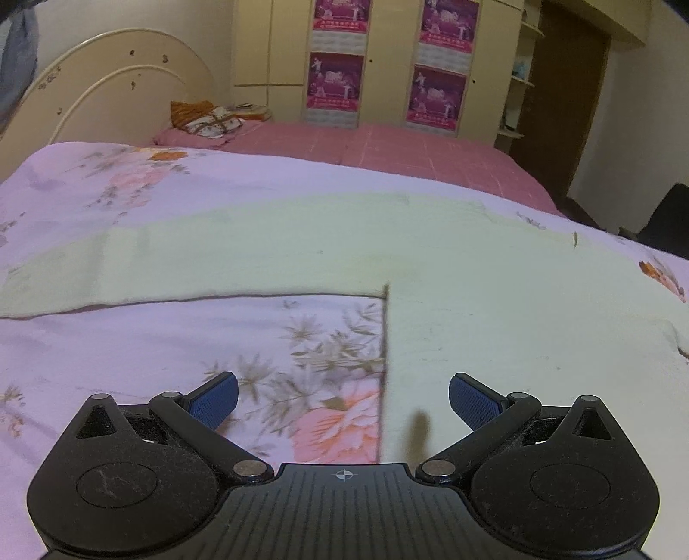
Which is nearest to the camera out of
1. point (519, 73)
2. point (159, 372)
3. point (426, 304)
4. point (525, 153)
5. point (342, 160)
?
point (159, 372)

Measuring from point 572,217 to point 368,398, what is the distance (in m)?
3.394

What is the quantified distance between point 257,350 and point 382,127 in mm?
1889

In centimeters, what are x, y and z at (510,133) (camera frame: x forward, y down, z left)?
(226.4, -147.7, -150.4)

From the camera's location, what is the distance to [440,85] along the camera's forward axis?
193.6 centimetres

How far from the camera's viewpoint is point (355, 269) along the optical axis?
24.1cm

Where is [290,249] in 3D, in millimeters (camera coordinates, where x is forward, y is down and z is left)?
(253, -39, 44)

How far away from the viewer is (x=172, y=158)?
1.177 feet

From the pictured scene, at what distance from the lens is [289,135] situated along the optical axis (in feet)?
5.253

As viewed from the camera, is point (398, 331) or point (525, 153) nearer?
point (398, 331)

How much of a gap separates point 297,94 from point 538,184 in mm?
1877

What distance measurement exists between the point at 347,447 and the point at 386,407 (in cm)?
3.1

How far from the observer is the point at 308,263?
0.242m

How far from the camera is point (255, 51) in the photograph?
1.831 meters

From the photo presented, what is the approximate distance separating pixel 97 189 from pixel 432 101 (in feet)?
8.048

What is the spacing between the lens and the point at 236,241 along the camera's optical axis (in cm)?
25.4

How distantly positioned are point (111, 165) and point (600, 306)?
0.630 meters

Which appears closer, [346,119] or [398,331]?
[398,331]

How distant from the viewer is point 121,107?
93.9 cm

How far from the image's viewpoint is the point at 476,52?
1.690 meters

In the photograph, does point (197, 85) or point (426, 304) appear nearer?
point (426, 304)

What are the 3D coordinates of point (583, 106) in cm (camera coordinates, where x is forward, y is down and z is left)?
(198.6, -188.0, -235.5)

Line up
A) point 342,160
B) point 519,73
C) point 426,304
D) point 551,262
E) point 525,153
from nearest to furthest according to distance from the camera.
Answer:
point 426,304
point 551,262
point 342,160
point 519,73
point 525,153
